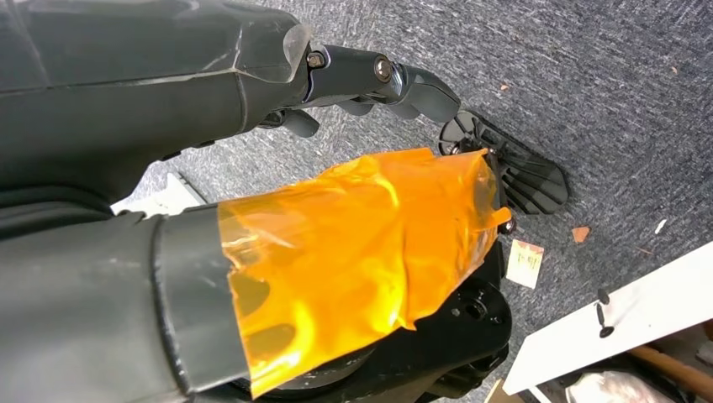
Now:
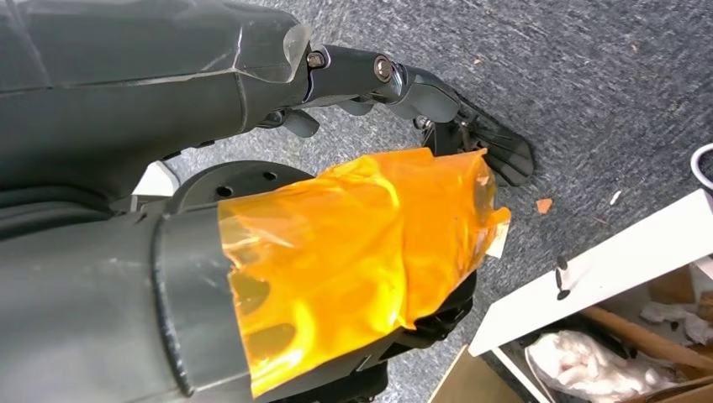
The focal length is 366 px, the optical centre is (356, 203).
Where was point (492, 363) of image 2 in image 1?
[528, 400]
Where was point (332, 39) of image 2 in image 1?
hidden
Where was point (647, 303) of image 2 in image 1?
[705, 342]
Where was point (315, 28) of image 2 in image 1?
hidden
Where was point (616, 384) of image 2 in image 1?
out of view
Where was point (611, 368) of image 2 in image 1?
out of view
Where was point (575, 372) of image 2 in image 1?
out of view
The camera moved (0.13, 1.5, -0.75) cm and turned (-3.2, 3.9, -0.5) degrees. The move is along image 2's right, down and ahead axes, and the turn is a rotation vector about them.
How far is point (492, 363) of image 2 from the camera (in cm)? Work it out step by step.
Same point in image 1: (528, 400)
Lens distortion: small
With the camera's turn undone = (528, 400) rotated by (3.2, -3.9, 0.5) degrees = (493, 371)
Disparity in y = 371 - 363 = 8 px, too small to triangulate
Estimated depth ~ 71.8 cm
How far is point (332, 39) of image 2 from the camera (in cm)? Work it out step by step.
Same point in image 1: hidden, so can't triangulate
Estimated depth ~ 70.4 cm
